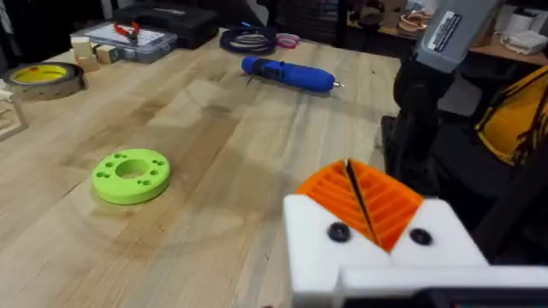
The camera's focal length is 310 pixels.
The point at (239, 279) is how far from the camera (cm)?
=> ~30.2 centimeters
What depth does the camera see the point at (233, 216) at (cm)?
=> ~36.4 centimeters
What's the 3D distance the point at (239, 279) to the point at (517, 26) (cm)?
=> ~185.8 centimeters
What's the depth to the point at (517, 26) (cm)?
=> ~149.7 centimeters
Estimate the extra distance from the camera to the point at (208, 156) compared with the point at (165, 180). (in cm)
=> ~6.8 centimeters
Is the point at (129, 44) less than 50 centimeters away from where the picture was taken? True or false?
=> False
I need to know: is the point at (245, 72) over 30 centimeters from the camera? True or false?
=> True
